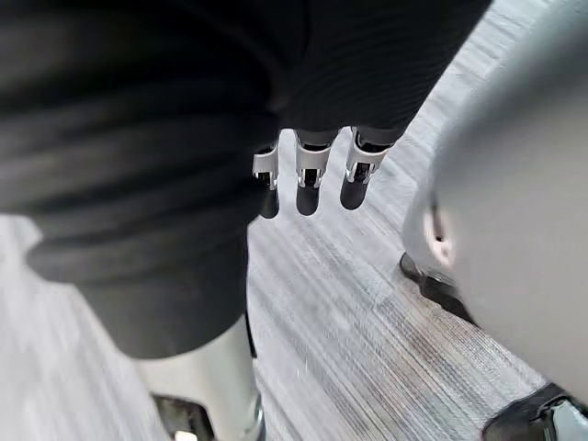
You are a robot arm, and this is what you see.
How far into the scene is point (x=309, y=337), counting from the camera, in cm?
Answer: 54.6 centimeters
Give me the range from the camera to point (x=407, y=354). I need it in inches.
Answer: 19.1 inches
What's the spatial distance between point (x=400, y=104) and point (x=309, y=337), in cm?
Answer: 52.8 centimeters
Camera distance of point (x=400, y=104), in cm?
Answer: 7.9 centimeters
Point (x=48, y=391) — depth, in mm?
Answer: 797 millimeters
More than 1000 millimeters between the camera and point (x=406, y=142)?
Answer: nope
